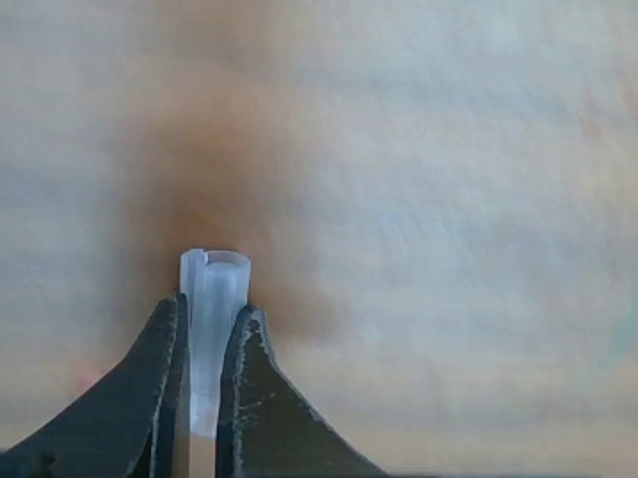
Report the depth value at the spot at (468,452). 17.4 cm.
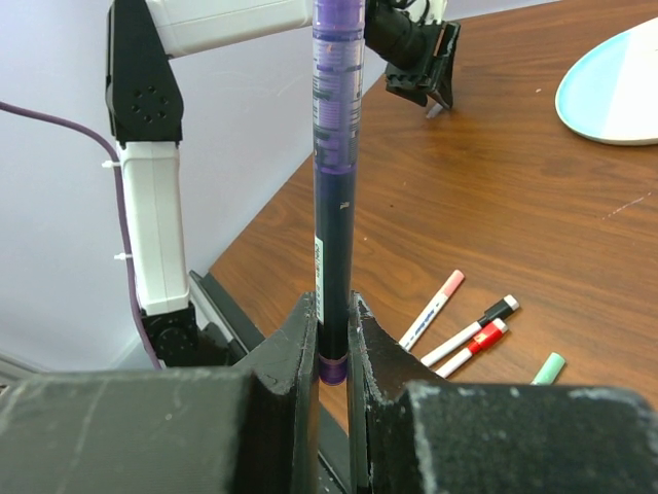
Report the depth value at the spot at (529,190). 45.2 cm.
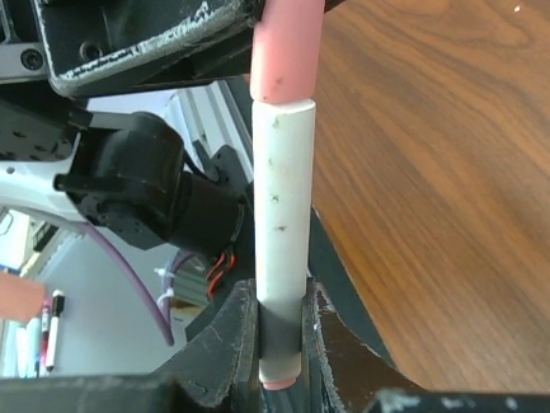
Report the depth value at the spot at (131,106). 65.0 cm.
